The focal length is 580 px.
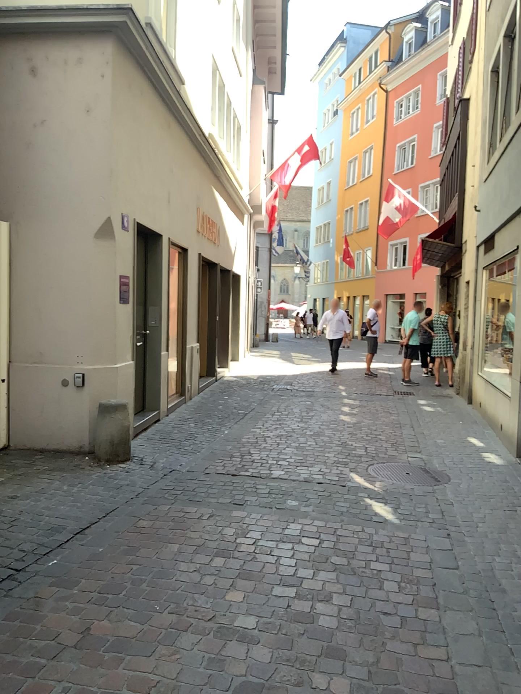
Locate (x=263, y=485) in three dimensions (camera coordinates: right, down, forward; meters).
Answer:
(0.01, 1.14, 4.72)

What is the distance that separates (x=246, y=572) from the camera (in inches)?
123

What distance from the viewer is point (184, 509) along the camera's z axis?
4066mm

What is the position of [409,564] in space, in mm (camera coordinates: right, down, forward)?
(851, 1258, 3338)

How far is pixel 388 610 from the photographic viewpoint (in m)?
2.81

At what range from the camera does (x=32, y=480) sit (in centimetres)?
465

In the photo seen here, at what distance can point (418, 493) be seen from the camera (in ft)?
15.3

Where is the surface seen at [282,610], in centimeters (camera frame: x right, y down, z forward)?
(10, 125, 275)

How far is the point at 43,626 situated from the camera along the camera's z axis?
254 cm

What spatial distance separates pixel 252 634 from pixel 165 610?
17.3 inches

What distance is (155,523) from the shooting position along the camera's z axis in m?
3.78

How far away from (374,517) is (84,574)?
6.57 feet

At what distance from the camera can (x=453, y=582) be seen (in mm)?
3127

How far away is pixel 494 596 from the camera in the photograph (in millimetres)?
2996
